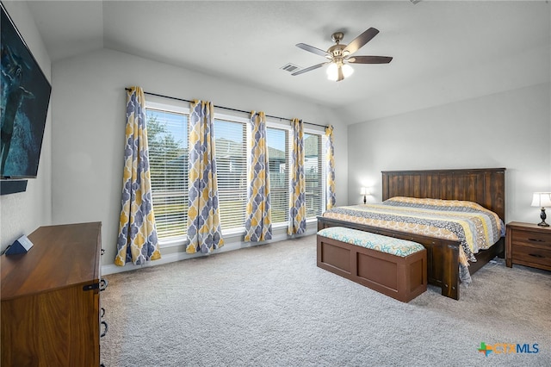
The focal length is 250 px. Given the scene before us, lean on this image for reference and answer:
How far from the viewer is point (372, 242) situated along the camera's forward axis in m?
2.86

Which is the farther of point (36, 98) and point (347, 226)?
point (347, 226)

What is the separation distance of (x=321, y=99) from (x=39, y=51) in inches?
180

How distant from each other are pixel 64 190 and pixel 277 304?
2.96 metres

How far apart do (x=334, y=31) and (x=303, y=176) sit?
2.94 metres

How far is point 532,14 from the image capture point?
8.66 feet

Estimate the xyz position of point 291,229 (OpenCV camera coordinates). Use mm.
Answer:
(335, 969, 5215)

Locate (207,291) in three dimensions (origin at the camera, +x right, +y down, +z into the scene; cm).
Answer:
(-78, 124, 284)

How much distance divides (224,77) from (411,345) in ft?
14.2

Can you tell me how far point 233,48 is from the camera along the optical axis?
3338 mm

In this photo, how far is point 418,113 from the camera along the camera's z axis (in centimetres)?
521

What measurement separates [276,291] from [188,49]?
130 inches

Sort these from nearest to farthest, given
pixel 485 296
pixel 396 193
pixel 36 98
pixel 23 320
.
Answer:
pixel 23 320 → pixel 36 98 → pixel 485 296 → pixel 396 193

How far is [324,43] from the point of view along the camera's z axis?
3.20 m

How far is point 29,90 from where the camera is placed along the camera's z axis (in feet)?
5.59

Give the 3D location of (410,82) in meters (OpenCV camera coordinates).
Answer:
(2.43, -1.83, 4.48)

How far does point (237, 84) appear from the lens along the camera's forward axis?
4523 mm

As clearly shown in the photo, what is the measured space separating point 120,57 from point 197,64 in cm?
102

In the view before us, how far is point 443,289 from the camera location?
2.68 m

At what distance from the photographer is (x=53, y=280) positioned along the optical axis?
1.15 meters

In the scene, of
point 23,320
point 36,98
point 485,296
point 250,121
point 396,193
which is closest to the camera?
point 23,320

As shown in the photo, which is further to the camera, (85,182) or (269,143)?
(269,143)
